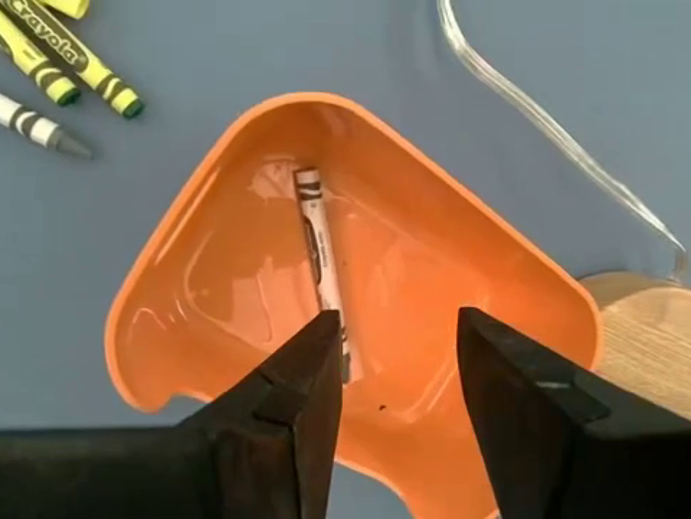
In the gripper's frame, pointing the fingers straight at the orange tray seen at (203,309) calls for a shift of 69 mm left and 26 mm down.
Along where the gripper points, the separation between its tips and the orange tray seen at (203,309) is 68 mm.
